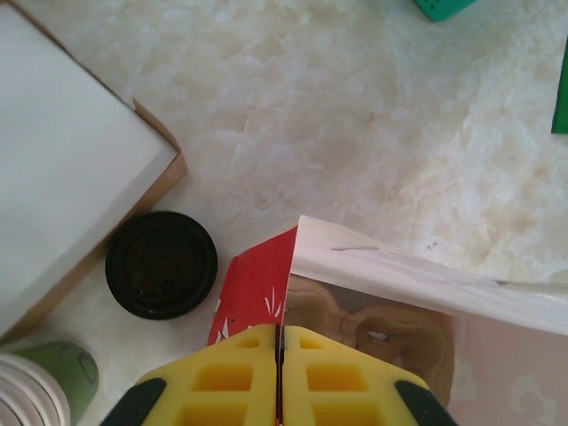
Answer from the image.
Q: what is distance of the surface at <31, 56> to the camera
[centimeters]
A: I'd say 29.1 centimeters.
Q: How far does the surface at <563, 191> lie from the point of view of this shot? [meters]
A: Maybe 0.407 meters.
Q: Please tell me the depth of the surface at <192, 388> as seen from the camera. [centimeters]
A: Somewhere near 6.4 centimeters.
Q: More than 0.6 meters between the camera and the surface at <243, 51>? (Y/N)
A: N.
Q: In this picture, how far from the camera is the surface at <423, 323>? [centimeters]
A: Roughly 31.9 centimeters.
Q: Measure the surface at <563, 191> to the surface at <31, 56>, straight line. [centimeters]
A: Just about 56.6 centimeters.
